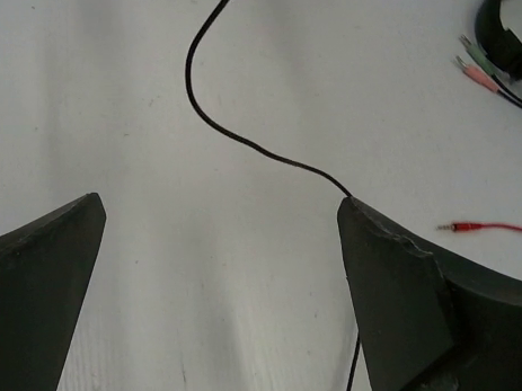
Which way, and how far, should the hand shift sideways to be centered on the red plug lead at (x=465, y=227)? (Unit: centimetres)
17.7 centimetres to the right
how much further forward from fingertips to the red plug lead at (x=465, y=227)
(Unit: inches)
3.5 inches
